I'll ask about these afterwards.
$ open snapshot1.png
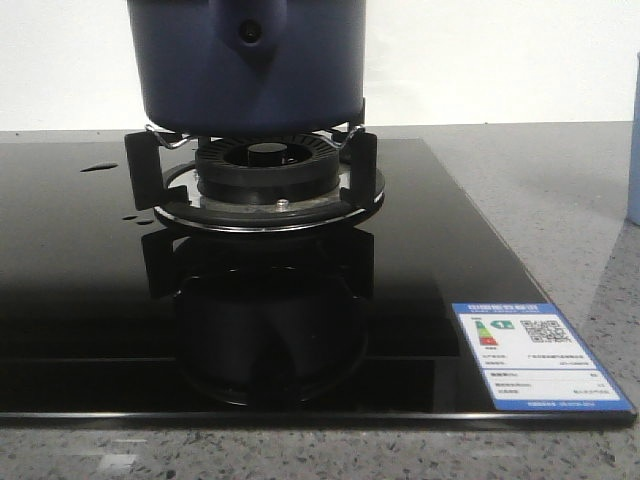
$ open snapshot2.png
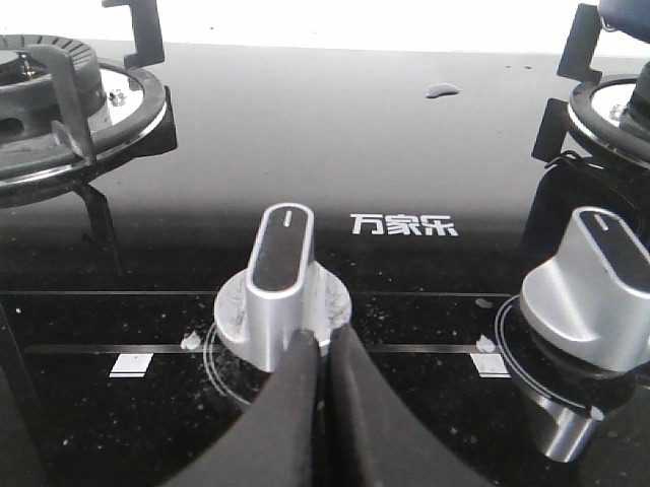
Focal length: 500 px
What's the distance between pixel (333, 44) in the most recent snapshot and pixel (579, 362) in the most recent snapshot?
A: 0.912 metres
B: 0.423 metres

B

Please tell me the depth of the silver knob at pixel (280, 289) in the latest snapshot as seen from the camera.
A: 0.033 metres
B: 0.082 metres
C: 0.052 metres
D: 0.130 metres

D

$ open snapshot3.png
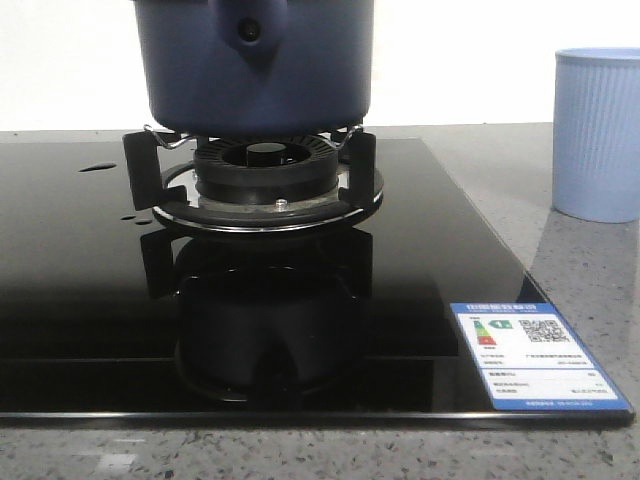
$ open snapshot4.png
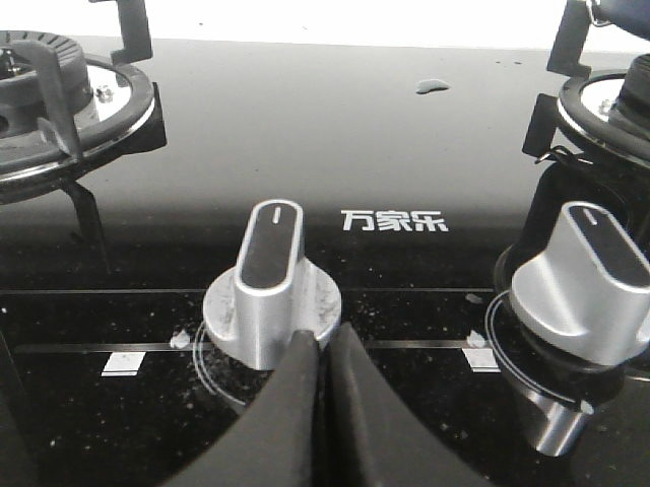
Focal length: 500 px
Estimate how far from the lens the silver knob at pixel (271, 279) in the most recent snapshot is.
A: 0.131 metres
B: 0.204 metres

A

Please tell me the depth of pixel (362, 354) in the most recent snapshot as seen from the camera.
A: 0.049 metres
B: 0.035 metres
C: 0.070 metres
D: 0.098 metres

D

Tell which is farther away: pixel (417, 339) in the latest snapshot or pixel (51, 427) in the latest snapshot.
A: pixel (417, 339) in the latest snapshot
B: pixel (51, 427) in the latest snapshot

A

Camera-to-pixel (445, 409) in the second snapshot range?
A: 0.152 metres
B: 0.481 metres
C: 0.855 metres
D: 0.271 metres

A

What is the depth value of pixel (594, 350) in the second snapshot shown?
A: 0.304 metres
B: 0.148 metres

B

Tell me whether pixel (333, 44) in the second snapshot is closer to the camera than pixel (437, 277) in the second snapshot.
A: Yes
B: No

B

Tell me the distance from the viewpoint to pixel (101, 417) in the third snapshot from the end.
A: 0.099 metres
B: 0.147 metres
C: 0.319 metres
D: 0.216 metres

B

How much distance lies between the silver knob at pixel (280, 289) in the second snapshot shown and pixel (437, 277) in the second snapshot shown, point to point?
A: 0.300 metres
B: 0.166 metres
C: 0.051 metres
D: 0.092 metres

D

